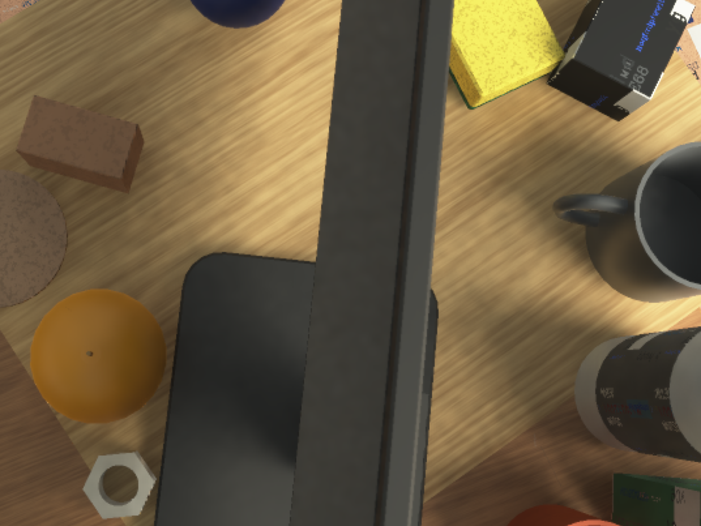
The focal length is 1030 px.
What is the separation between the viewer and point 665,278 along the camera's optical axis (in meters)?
0.631

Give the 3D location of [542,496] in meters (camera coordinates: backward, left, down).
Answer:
(-0.686, -0.126, 0.153)

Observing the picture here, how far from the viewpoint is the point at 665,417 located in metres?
0.558

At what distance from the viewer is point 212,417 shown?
65.7 cm

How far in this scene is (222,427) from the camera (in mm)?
657

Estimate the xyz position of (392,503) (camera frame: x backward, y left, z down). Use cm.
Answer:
(-26.8, -1.1, 6.2)

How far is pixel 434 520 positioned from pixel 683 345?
0.211 meters

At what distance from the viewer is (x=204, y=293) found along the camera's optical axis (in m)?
0.666

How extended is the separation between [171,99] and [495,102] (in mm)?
223

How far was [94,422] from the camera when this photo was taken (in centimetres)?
61.2

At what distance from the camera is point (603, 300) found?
707 millimetres

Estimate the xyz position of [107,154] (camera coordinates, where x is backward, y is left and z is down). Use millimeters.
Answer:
(-632, 151, -68)

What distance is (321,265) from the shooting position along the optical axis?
1.826ft

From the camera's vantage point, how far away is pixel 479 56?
0.679 metres
